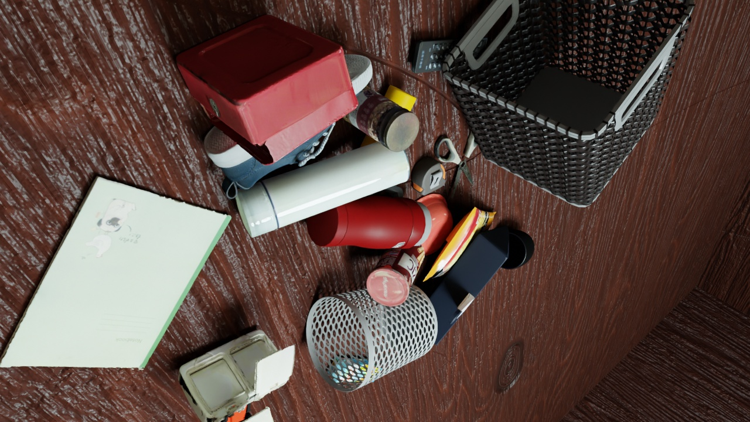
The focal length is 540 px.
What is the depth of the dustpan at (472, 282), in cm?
104.4
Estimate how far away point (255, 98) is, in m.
0.516
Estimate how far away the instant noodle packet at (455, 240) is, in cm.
104.7
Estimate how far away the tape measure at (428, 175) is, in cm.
91.1
